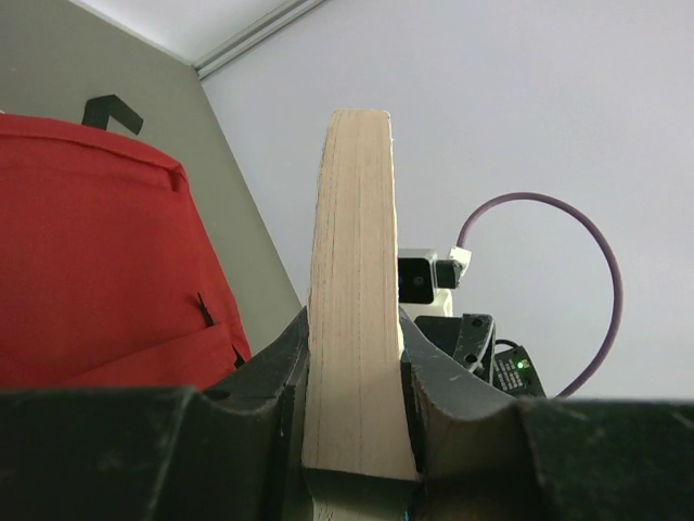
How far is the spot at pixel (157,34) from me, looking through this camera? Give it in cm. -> The spot at pixel (157,34) sits about 70.8 cm away.
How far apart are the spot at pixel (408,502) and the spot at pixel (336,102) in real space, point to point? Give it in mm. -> Roughly 803 mm in a straight line.
